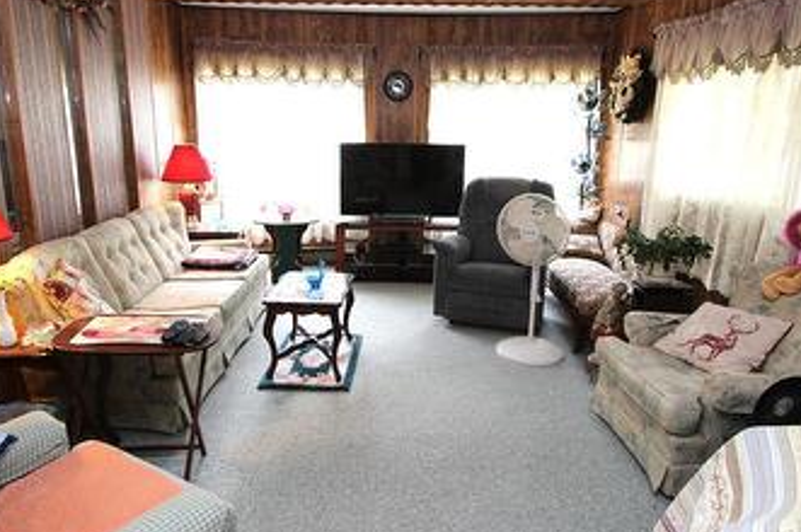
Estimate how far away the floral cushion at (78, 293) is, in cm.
255.7
